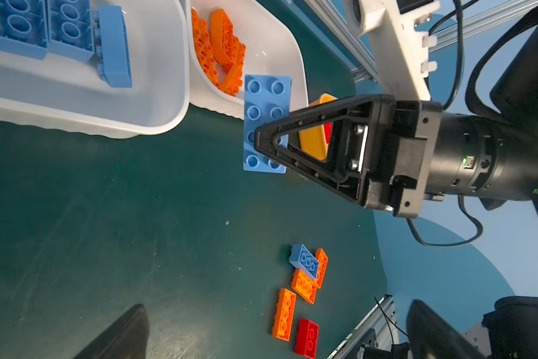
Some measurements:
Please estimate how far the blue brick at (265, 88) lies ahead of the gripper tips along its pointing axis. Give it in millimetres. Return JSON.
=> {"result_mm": 117}
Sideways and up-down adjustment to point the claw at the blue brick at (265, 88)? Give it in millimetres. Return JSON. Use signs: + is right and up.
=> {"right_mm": -9, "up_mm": 46}
